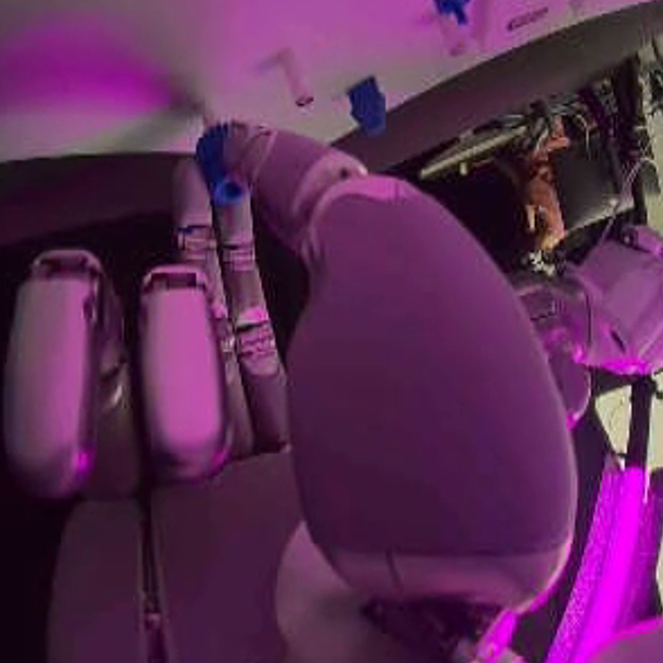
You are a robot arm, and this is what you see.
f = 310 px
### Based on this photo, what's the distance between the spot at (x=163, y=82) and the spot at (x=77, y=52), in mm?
36

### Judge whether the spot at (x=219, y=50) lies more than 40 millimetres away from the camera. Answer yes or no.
yes

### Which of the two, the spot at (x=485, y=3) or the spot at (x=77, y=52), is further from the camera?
spot at (x=485, y=3)

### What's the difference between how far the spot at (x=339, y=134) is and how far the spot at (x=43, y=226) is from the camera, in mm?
101

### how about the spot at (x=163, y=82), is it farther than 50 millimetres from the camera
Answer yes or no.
yes

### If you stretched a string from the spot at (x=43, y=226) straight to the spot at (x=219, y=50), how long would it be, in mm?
163

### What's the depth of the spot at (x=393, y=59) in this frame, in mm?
139

